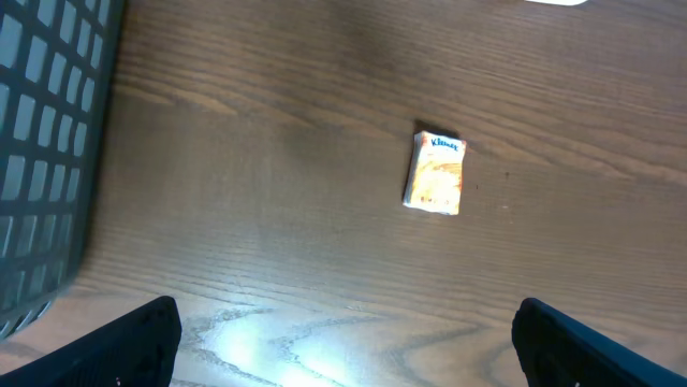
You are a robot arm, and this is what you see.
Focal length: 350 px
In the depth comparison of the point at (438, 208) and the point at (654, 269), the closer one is the point at (438, 208).
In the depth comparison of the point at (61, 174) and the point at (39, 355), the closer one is the point at (61, 174).
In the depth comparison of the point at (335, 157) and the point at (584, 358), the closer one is the point at (584, 358).
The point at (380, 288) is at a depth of 35.2 centimeters.
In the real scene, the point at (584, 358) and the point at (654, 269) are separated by 45.2 centimeters, point to point.
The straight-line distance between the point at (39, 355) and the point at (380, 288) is 31.4 centimeters.
